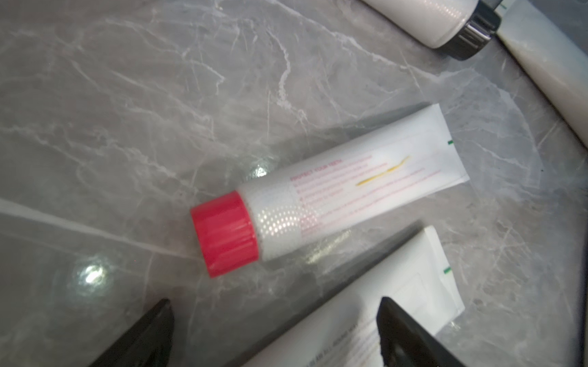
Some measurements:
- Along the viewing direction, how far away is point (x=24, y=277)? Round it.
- Close to 0.08 metres.
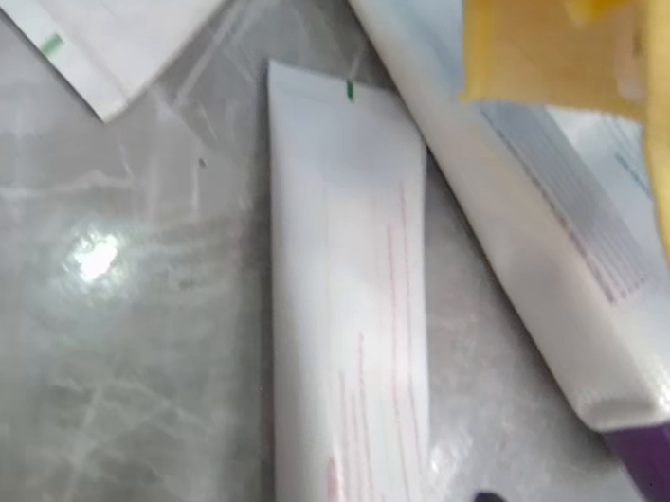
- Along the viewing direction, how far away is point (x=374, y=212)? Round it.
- Close to 0.17 metres.
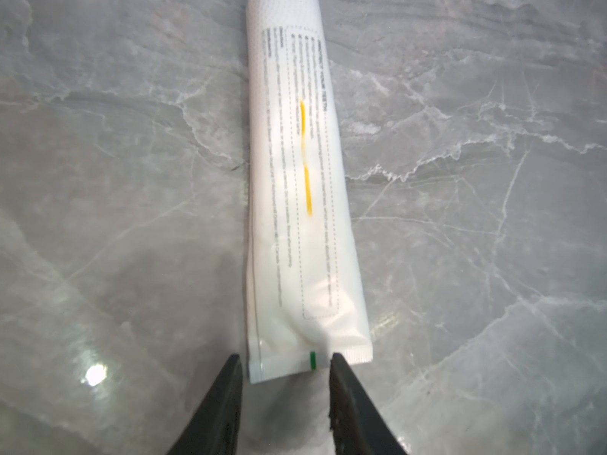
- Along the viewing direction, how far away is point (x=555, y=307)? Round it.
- Close to 0.14 metres.
